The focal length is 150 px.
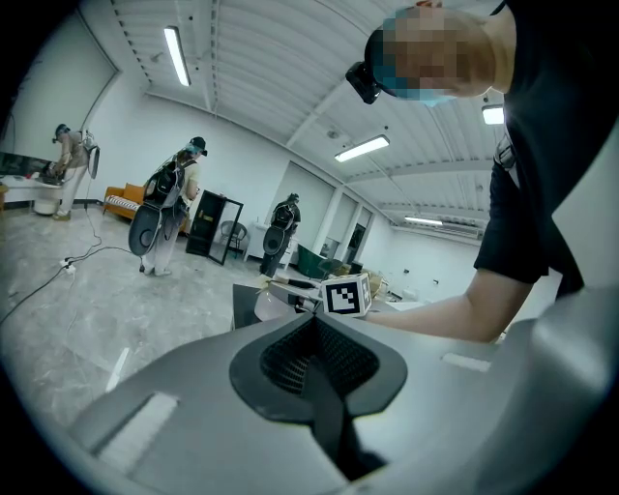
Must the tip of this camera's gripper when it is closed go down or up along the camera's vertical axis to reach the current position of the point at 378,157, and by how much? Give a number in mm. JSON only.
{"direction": "up", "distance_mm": 1747}

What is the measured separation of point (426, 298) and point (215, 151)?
22.194 ft

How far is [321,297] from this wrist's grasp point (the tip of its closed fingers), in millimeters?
158

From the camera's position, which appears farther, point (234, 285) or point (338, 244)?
point (338, 244)

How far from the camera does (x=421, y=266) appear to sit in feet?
13.17

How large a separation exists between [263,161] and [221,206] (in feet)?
5.01

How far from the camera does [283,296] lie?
10.75 inches

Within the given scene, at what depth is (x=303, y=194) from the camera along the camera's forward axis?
142.25 inches

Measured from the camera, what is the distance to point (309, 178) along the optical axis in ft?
11.81

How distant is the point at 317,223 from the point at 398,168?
93.68 inches

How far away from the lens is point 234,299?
0.31 m

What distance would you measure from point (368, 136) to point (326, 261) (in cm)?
250.1

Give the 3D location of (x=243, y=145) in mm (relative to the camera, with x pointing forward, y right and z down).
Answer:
(2629, -1456, -2155)

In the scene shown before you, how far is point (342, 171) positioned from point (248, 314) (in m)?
3.98

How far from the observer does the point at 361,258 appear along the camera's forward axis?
4345 millimetres

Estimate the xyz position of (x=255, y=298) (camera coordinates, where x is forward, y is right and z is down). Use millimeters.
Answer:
(360, -145, 141)

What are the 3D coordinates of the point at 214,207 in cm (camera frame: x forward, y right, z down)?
(212.2, -159.6, -62.5)

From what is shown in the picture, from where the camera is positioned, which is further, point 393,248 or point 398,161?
point 393,248

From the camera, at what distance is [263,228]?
2.77 meters

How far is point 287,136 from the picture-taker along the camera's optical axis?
2.76m

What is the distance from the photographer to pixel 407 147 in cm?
183.6

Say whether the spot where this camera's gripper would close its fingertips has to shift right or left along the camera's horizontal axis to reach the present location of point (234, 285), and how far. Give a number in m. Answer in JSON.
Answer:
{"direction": "left", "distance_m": 0.222}

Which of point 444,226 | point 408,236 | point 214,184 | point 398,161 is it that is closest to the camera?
point 398,161

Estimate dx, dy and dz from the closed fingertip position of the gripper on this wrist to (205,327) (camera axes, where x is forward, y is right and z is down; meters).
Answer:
(0.796, -0.830, 0.591)

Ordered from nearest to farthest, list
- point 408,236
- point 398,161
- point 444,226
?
point 398,161 → point 444,226 → point 408,236

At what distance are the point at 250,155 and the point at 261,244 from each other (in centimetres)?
197.6

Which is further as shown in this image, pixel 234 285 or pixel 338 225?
pixel 338 225
